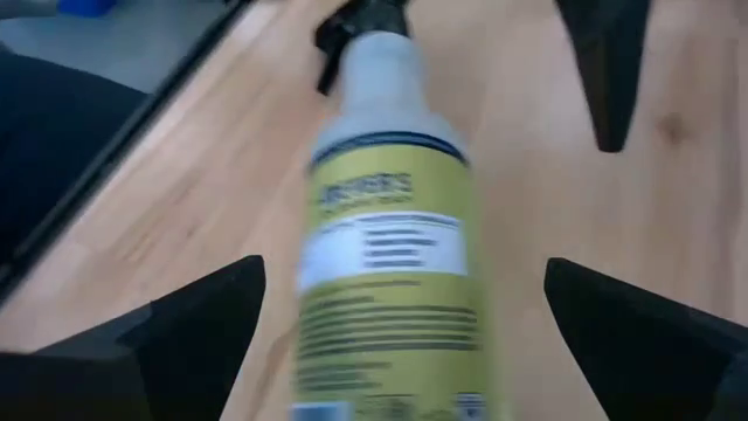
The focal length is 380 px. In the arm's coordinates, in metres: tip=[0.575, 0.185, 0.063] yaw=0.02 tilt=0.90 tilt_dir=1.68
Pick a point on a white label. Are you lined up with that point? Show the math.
White label: at (386, 241)
Where the gripper would land, going straight down: (409, 273)
Offset right in the image ~ -0.007 m
Offset up in the image ~ 0.008 m
Image right, in the arm's axes = (cos(yaw), sin(yaw)) = (cos(0.02), sin(0.02)) = (1.000, 0.020)
Image up, in the arm's axes = (-sin(yaw), cos(yaw)) = (-0.020, 1.000)
Move = offset right * image right + offset up * image up = -0.007 * (1.000, 0.020) + 0.008 * (-0.020, 1.000) = (-0.007, 0.008) m
New position = tip + move = (0.575, 0.185) + (-0.007, 0.008) = (0.568, 0.193) m
Distance to move = sqrt((-0.007)**2 + 0.008**2) = 0.011 m
Lined up (within 0.02 m)? 0.011 < 0.02, so yes
